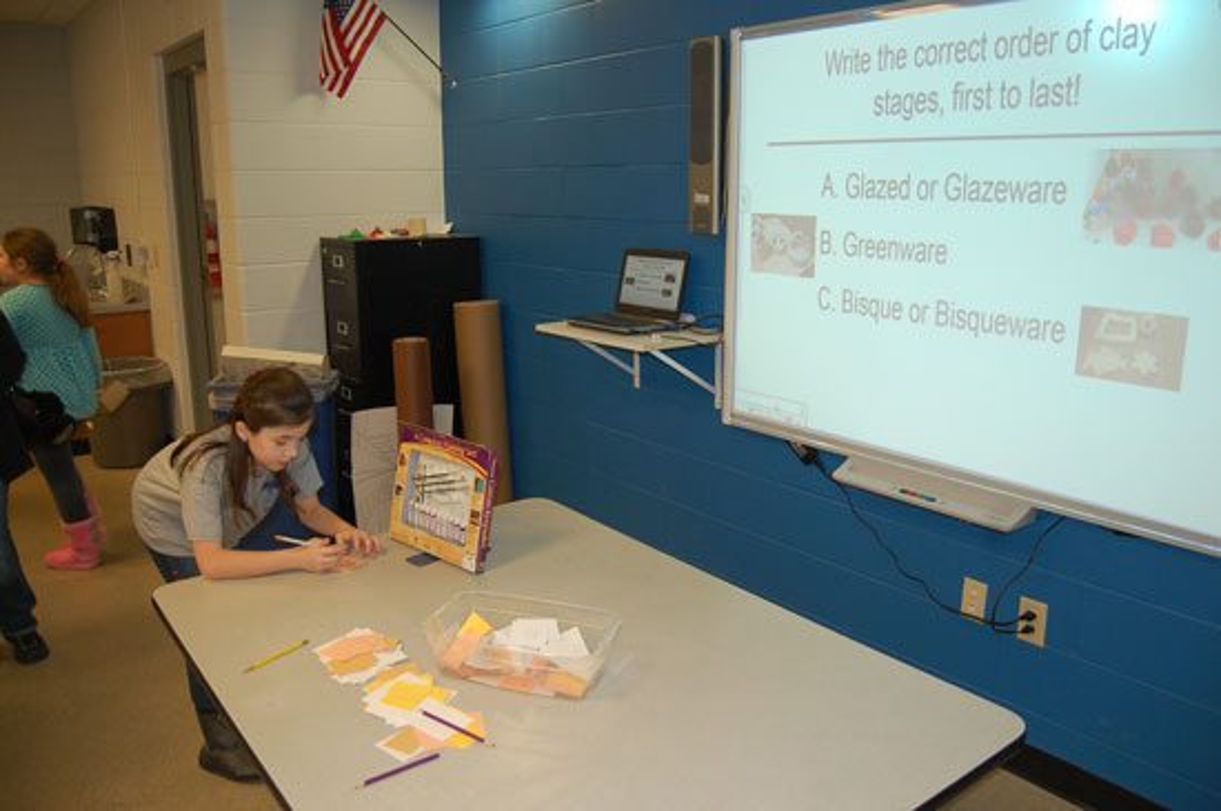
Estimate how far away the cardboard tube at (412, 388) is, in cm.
366.4
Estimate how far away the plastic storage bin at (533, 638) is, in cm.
165.3
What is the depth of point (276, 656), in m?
1.67
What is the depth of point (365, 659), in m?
1.66
